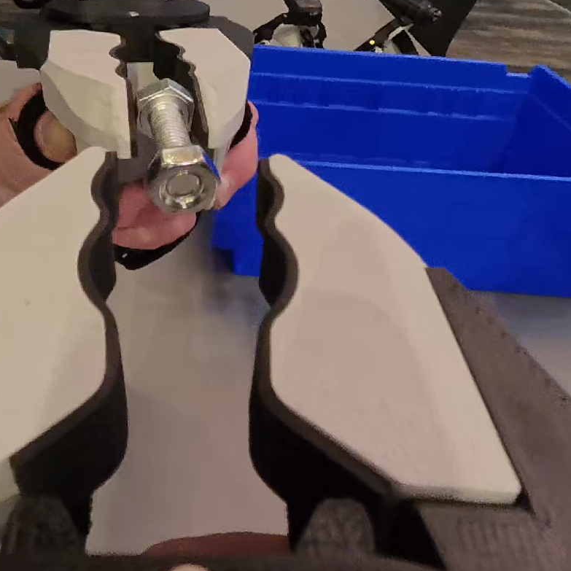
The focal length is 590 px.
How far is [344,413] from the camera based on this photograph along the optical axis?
77mm

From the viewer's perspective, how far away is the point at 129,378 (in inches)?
13.21

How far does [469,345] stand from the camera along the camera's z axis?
8.8cm

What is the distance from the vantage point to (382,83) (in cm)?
53.3

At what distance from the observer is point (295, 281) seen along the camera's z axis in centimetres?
9.3
